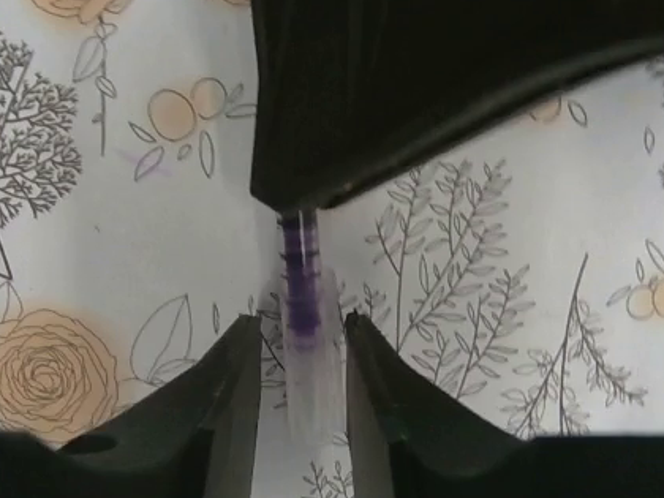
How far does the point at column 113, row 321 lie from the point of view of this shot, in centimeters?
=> approx. 16 cm
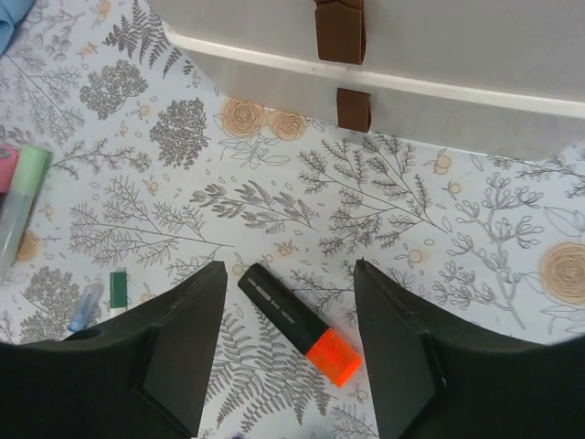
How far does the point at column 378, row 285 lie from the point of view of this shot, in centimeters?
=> approx. 11 cm
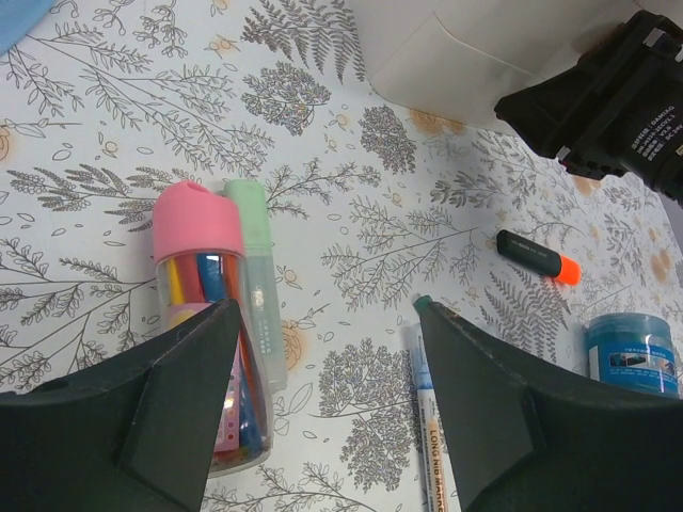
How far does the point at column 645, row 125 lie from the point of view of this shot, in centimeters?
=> approx. 26 cm
